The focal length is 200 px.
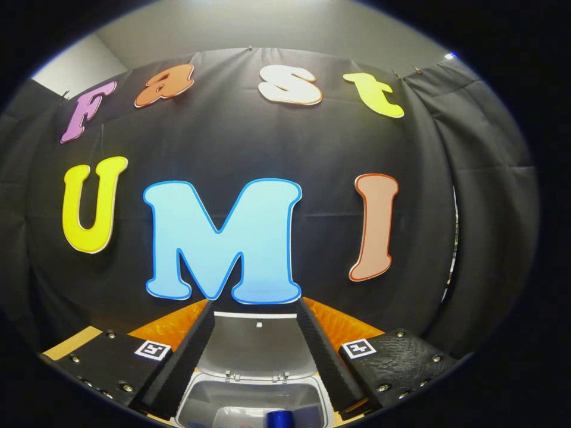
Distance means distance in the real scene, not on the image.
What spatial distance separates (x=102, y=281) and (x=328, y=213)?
0.622m

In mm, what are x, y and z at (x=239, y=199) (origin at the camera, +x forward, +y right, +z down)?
(356, -88, -32)

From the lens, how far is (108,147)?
315mm

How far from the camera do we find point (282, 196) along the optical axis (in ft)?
1.216

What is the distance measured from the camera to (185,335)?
0.238 feet

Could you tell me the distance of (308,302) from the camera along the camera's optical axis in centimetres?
13.7

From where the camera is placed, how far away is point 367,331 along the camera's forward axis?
3.28 inches

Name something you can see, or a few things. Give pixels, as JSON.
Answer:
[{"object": "raised lid", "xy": [253, 345]}]

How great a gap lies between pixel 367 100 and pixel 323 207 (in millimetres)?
436

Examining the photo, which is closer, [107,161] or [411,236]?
[107,161]

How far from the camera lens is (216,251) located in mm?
336

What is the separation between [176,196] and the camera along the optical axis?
0.333 meters

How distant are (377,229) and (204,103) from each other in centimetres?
56.2

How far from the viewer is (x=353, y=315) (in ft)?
1.417

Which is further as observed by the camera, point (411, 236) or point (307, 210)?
point (411, 236)

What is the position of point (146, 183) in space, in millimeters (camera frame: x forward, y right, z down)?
(332, -305, -81)

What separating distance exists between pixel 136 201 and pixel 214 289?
0.284 meters
